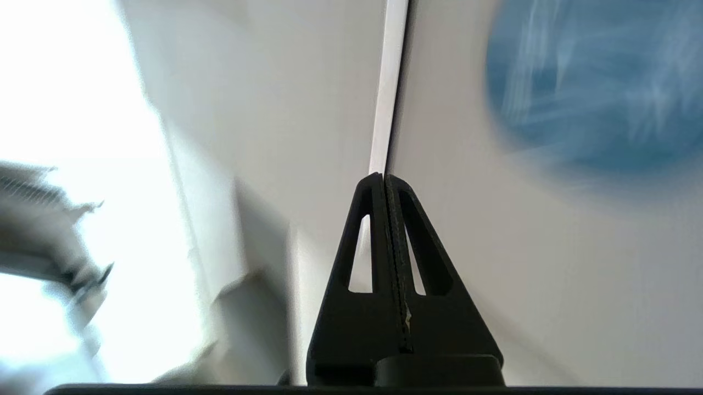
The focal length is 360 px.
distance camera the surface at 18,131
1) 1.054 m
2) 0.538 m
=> 2) 0.538 m
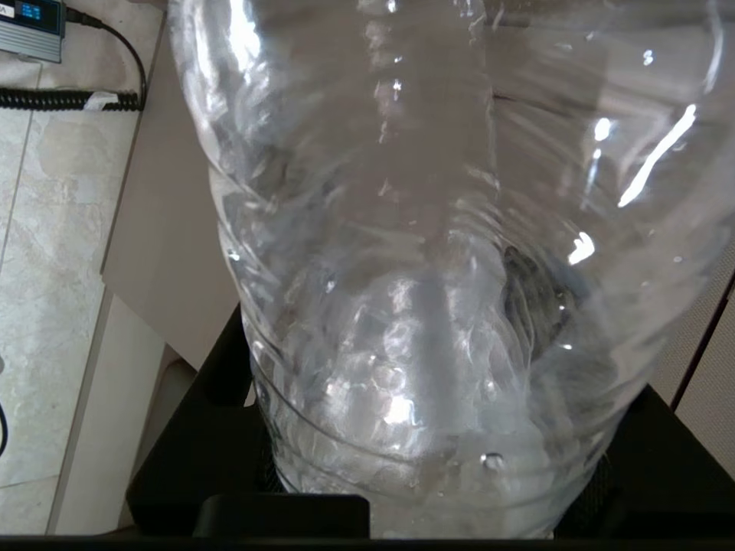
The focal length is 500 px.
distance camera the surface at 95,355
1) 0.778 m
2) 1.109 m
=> 1) 0.778 m
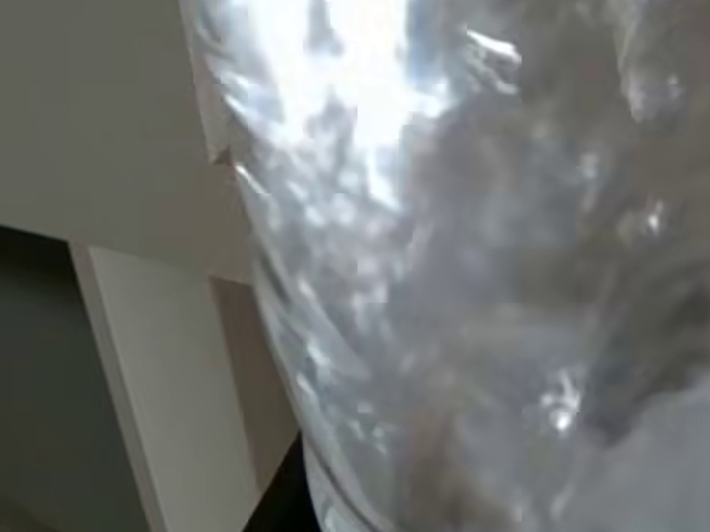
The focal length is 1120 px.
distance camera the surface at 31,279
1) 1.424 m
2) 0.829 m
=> 2) 0.829 m
